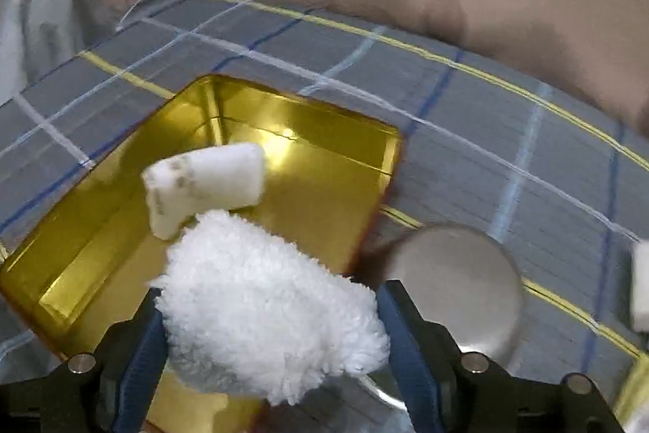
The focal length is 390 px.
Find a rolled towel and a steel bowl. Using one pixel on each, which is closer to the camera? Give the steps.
Rolled towel: pixel (203, 188), depth ≈ 23.9 cm
Steel bowl: pixel (457, 289), depth ≈ 18.4 cm
Depths: 18.4 < 23.9
Closer: steel bowl
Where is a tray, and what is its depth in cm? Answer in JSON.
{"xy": [103, 257], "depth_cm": 25.2}
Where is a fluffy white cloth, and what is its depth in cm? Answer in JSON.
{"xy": [266, 314], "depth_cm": 10.5}
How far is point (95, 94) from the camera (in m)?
0.392
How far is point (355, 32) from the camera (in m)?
0.440
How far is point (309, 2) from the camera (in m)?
0.497
